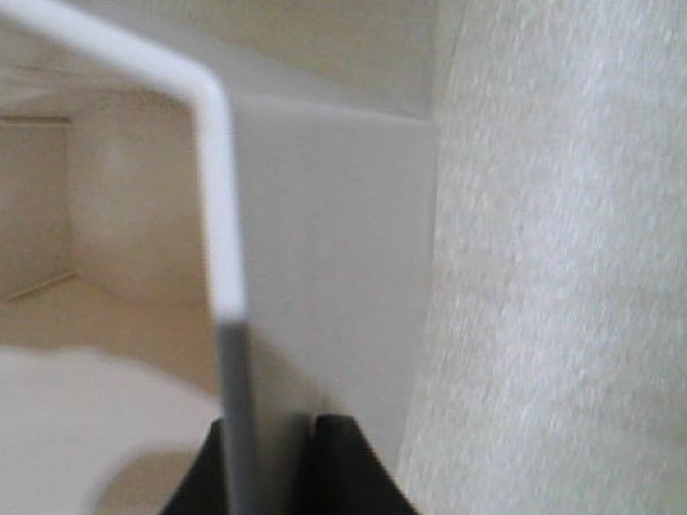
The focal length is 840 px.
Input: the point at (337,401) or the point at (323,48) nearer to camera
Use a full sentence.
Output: Between the point at (337,401) and the point at (323,48), the one closer to the camera is the point at (337,401).
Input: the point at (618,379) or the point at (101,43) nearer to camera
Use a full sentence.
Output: Between the point at (618,379) and the point at (101,43), the one closer to the camera is the point at (101,43).
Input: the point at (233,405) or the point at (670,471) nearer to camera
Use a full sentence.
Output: Between the point at (233,405) and the point at (670,471), the one closer to the camera is the point at (233,405).
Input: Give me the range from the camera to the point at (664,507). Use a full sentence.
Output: The z-distance from the camera to the point at (664,507) is 71.5 cm.
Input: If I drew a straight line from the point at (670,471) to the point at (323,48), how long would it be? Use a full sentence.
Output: A straight line from the point at (670,471) to the point at (323,48) would be 47.1 cm long.
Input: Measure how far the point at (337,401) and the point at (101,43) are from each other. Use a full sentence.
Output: The distance from the point at (337,401) to the point at (101,43) is 9.3 cm.
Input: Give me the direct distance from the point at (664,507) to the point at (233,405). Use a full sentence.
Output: A straight line from the point at (664,507) to the point at (233,405) would be 70.7 cm long.
